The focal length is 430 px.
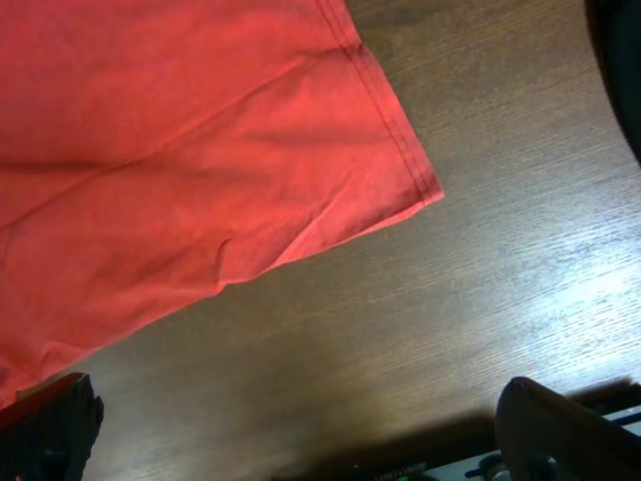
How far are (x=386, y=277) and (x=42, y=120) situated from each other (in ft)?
0.941

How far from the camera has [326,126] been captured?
1.020ft

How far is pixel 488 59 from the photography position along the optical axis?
0.301 metres

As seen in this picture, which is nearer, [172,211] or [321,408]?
[172,211]

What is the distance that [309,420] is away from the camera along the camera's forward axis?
1.188ft

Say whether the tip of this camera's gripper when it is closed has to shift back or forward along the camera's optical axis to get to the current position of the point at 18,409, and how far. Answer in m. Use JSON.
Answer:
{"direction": "back", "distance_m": 0.024}

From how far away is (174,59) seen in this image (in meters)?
0.304

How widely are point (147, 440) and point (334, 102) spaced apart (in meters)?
0.324

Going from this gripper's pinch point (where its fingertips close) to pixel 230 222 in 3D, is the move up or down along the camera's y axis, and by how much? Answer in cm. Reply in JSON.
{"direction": "up", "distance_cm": 4.8}

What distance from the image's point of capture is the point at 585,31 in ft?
0.972

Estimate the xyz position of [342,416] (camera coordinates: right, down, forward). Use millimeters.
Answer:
(18, 146, 361)

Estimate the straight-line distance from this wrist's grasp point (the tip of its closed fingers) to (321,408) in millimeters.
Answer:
285

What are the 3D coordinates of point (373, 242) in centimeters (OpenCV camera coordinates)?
(3.9, 0.1, 33.0)

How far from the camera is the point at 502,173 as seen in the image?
0.317 metres

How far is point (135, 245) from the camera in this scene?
0.331 meters

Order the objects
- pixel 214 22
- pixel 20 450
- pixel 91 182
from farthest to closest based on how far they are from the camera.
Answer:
pixel 91 182
pixel 214 22
pixel 20 450

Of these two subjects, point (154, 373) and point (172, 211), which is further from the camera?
point (154, 373)

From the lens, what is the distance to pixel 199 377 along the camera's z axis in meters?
0.357

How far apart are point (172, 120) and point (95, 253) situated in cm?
12.2

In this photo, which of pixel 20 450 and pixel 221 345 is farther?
pixel 221 345

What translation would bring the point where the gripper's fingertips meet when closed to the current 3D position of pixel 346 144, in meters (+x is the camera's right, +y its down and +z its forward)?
(0.024, -0.103, 0.218)

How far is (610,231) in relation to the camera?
32.3 cm

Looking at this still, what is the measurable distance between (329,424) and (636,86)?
332 millimetres

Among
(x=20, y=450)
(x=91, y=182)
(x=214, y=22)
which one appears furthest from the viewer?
(x=91, y=182)

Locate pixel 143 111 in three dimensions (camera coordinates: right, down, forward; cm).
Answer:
(-13.1, -9.5, 31.2)

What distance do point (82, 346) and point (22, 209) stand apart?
121 millimetres

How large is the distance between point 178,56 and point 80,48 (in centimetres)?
7.3
